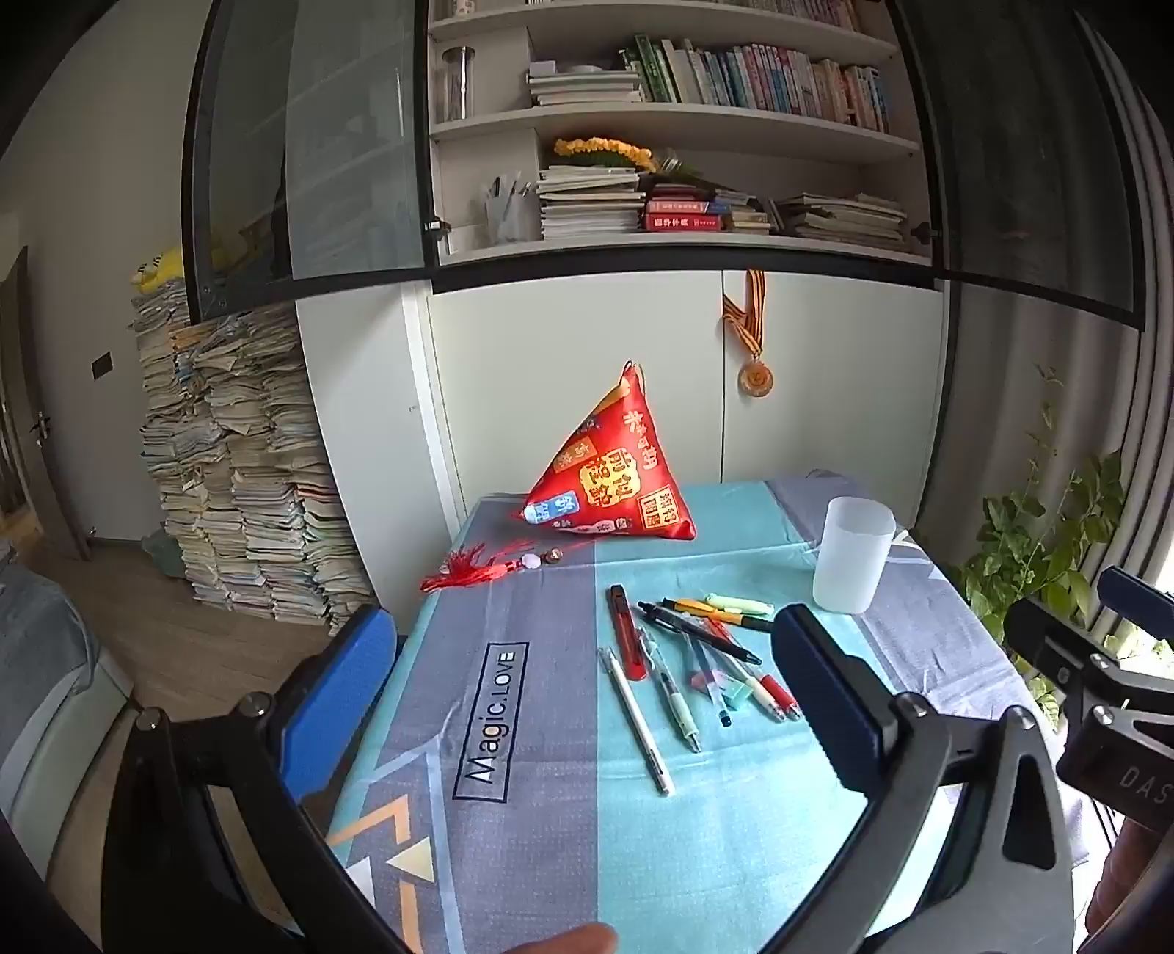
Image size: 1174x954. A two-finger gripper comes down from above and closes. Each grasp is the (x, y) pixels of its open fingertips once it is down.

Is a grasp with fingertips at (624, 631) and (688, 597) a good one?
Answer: No

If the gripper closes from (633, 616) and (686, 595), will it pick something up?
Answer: No

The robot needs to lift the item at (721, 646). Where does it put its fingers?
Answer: [[668, 663], [730, 633]]

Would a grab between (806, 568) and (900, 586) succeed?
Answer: No

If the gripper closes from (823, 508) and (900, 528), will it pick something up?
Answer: No

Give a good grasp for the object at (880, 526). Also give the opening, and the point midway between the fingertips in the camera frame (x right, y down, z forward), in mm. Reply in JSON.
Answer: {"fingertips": [[813, 531], [897, 553]], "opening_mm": 90, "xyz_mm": [253, 60, 373]}

